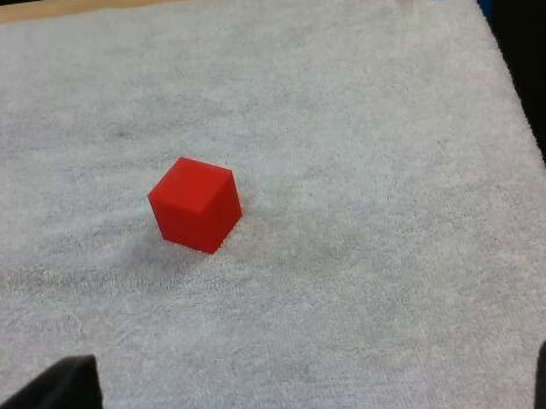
Could you tell me whether the red cube would fit into a gap 1 inch wide? -> no
